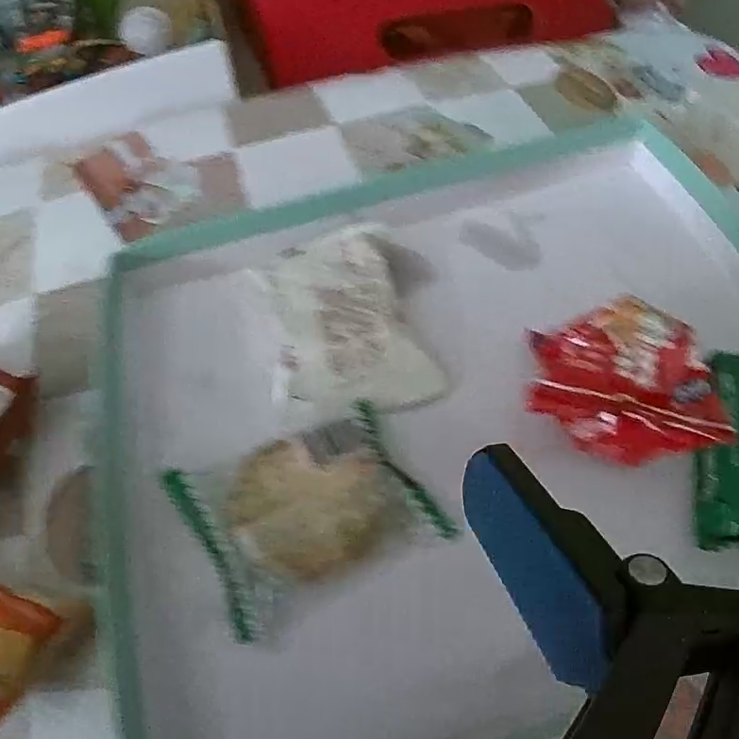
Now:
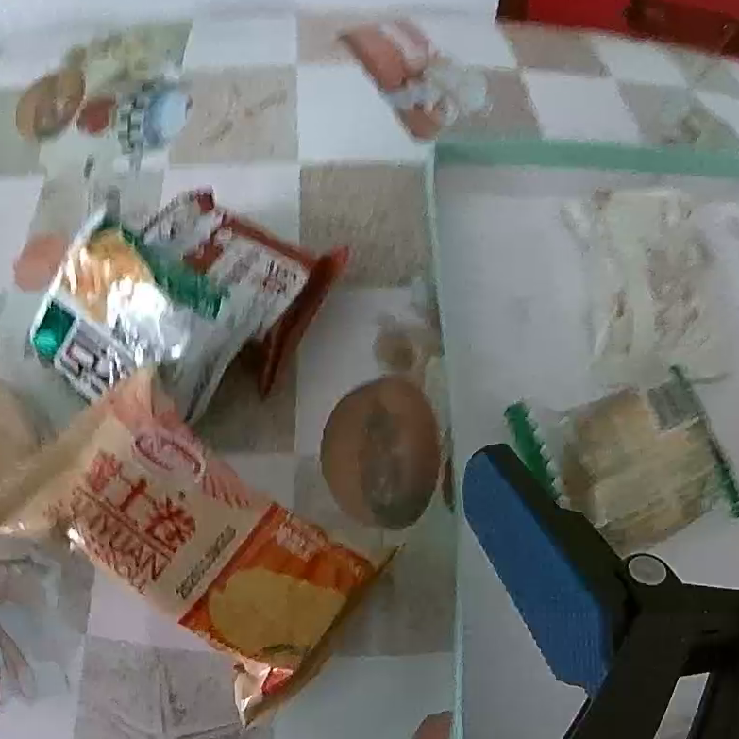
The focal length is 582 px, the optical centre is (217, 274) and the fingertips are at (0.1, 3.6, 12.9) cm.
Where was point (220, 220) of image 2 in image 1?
out of view
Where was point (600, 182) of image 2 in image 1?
[289, 240]
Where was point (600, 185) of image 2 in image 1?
[289, 243]
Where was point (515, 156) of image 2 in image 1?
[192, 242]
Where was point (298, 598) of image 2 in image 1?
out of view
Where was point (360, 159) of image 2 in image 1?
[82, 278]
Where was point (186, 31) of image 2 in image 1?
out of view
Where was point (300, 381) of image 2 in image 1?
[31, 477]
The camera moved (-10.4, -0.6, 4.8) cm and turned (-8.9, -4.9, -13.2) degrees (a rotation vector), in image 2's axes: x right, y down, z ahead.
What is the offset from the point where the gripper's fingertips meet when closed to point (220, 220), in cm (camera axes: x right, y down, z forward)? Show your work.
In image 1: out of view, so can't triangulate
Estimated depth: about 21.6 cm
Right of the camera = (x - centre x) * depth / focal length = (220 - 217) * 21.6 / 582 = 0.1 cm
Down from the camera = (y - centre y) * depth / focal length = (220 - 274) * 21.6 / 582 = -2.0 cm
From the fingertips = (right, down, depth) - fingertips = (0.1, -2.0, 21.6) - (0.1, 3.6, 12.9) = (0.0, -5.6, 8.7) cm
Between the fingers? no
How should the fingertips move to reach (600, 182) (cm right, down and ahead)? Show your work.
In image 1: (289, 240)
Lens distortion: too large to triangulate
Estimated depth: about 21.4 cm
Right of the camera: about 16.9 cm
Down from the camera: about -4.0 cm
From the fingertips = (right, down, depth) - fingertips = (16.9, -4.0, 21.4) - (0.1, 3.6, 12.9) = (16.8, -7.6, 8.5) cm
Between the fingers? no
